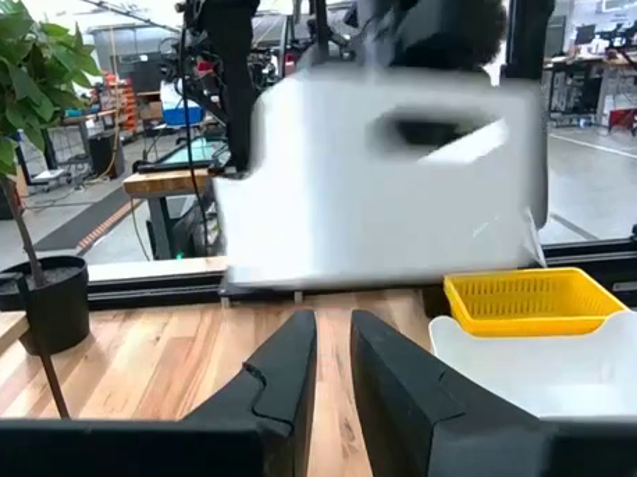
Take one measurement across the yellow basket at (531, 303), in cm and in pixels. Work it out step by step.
Physical size ≈ 16.4 cm
Edge pixels: (450, 306), (617, 299)
Size in the image = sqrt((617 - 450)^2 + (306 - 299)^2) = 167 px
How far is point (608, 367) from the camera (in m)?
0.420
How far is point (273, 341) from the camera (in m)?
0.085
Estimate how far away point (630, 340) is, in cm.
40.0
